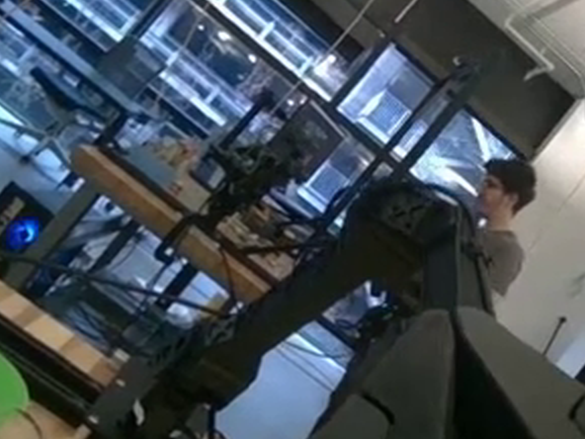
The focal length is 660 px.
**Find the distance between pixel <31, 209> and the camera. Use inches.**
98.0 in.

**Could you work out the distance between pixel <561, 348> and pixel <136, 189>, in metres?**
3.539 m.

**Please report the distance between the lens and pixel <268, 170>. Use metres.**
2.156 m.

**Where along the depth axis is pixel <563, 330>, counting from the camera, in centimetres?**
441.1 cm.

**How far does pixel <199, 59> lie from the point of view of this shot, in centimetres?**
435.1 cm.

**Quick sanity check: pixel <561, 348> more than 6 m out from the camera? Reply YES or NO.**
NO.

